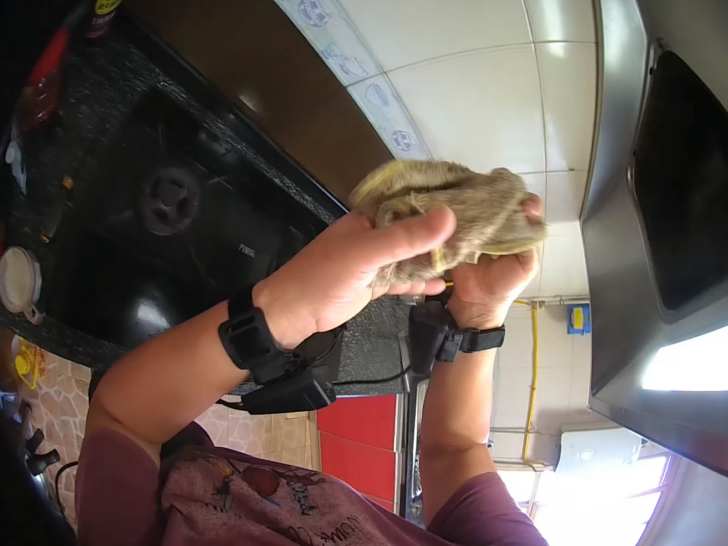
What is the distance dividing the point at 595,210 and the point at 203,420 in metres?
1.689

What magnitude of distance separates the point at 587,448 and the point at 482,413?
1459 mm

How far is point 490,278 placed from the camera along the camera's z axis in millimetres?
226

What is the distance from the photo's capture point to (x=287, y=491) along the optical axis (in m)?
0.197

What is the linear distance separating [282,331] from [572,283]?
1.582 meters

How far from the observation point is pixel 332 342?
801mm

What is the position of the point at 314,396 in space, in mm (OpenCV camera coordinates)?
(-36, 83, 176)

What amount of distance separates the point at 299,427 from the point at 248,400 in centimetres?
170.4

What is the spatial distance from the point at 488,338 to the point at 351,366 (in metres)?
0.721

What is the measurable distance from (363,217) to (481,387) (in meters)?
0.218

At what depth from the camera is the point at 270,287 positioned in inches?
6.79

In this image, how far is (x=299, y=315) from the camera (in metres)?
0.174

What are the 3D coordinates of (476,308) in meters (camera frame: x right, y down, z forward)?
(0.104, 0.033, 0.243)

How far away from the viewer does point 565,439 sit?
1084mm

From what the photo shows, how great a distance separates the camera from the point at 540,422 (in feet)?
4.213

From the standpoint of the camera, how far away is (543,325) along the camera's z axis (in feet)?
4.690

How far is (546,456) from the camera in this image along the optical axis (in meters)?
1.187

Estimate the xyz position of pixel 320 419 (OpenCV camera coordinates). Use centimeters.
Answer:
(-31.2, 94.2, 164.2)
